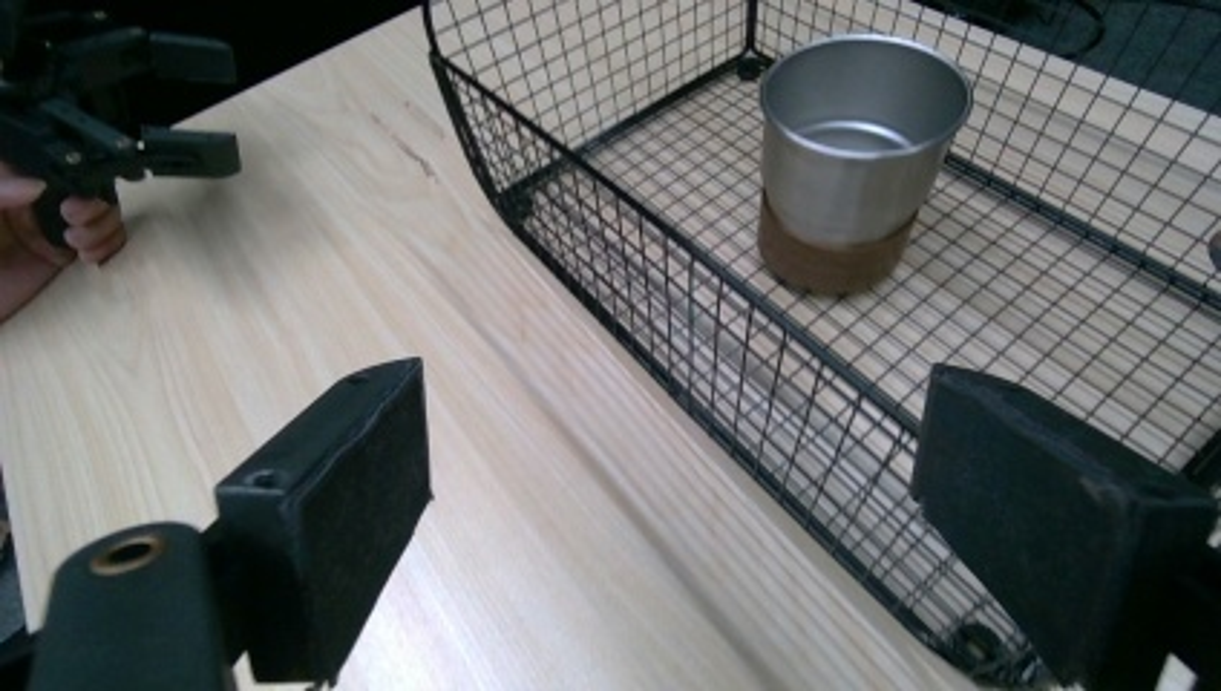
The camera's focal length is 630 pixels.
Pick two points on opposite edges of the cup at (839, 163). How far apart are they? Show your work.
Actual span ~ 6.6 cm
Opposite edges: (763, 162), (941, 165)
Span in pixels = sqrt((941 - 763)**2 + (165 - 162)**2) = 178 px
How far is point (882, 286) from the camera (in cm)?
30.0
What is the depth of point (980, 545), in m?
0.083
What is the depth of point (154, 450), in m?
0.301
